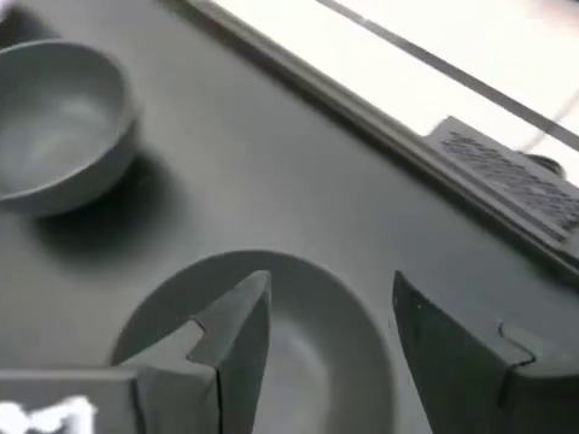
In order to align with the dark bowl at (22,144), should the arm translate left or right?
left
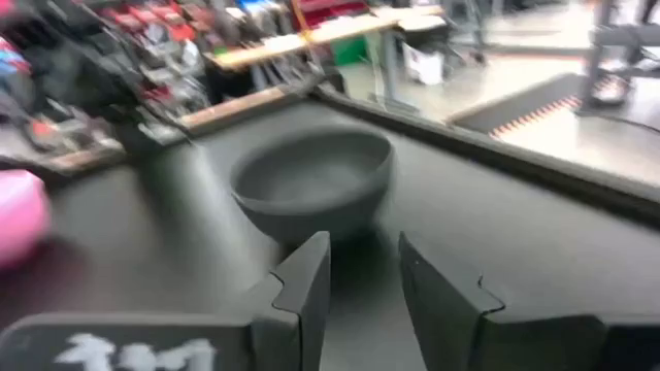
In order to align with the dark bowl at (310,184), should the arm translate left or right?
left
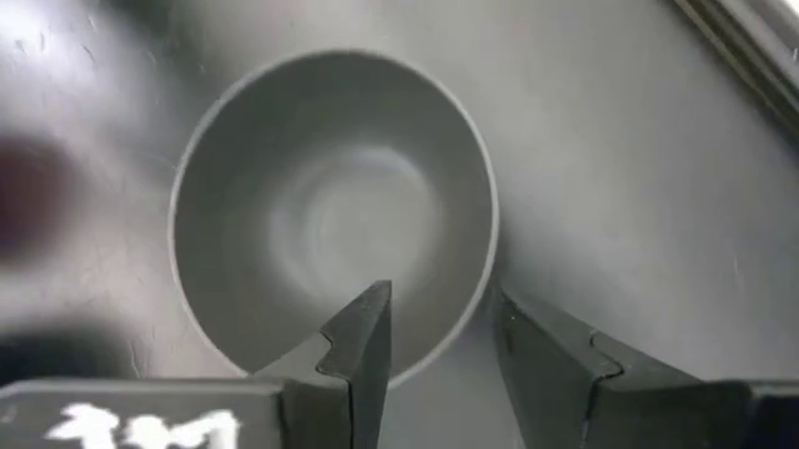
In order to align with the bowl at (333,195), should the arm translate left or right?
left
